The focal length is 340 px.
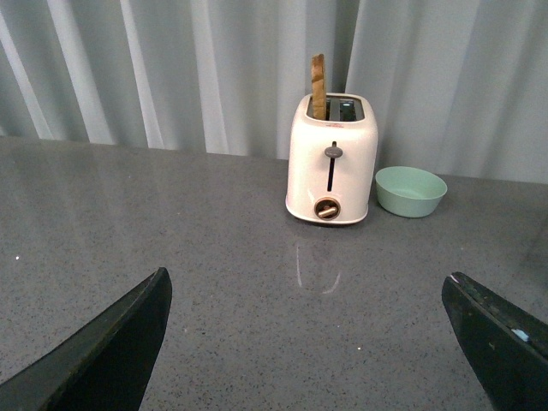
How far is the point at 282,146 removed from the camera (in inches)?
29.64

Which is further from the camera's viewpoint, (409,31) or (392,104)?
(392,104)

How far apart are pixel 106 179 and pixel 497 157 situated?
0.802 metres

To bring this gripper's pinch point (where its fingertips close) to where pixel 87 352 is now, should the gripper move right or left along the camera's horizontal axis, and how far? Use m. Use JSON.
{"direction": "left", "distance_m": 0.045}

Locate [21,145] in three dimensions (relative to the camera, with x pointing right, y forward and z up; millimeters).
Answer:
(-631, 847, 161)

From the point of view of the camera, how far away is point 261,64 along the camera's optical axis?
0.690 meters

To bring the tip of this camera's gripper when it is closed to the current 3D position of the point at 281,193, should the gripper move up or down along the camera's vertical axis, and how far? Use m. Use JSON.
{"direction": "up", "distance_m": 0.052}

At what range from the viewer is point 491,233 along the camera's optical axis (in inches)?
21.41

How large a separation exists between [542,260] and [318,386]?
39.3 cm

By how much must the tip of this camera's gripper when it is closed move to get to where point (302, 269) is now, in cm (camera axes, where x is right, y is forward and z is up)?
(3.0, 36.4, -5.9)

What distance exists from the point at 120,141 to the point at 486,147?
0.830m

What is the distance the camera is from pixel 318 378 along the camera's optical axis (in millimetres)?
330

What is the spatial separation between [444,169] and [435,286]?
371mm

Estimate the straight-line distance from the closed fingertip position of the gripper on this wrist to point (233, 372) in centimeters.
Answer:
27.5

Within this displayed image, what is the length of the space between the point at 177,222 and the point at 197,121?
308mm

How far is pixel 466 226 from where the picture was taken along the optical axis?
1.835 feet

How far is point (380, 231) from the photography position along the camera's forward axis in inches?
21.40

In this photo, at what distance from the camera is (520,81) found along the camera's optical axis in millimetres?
611

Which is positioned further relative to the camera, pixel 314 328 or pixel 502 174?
pixel 502 174

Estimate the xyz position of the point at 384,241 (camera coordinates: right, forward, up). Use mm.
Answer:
(170, 521, -47)

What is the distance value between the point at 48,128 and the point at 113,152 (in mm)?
191

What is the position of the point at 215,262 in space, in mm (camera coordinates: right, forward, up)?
(-81, 476, -73)

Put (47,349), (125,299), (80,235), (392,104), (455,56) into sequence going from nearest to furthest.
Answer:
(125,299) < (47,349) < (80,235) < (455,56) < (392,104)

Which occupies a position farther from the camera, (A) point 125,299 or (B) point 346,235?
(B) point 346,235

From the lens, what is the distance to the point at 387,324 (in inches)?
15.22

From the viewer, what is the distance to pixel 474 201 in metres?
0.631

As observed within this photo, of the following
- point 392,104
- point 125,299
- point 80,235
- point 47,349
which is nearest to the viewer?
point 125,299
